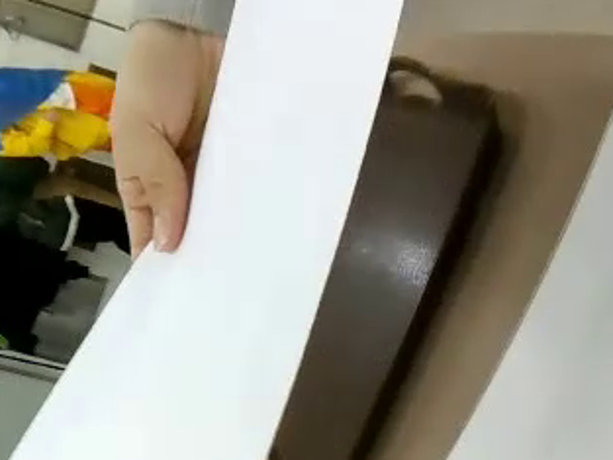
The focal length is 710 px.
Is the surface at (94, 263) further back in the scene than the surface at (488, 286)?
yes
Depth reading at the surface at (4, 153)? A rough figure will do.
~312 cm
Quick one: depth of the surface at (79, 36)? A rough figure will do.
~388 cm
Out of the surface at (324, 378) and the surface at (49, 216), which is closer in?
the surface at (324, 378)
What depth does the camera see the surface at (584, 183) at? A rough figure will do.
~43 cm
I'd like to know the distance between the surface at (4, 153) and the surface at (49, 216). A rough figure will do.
~45 cm
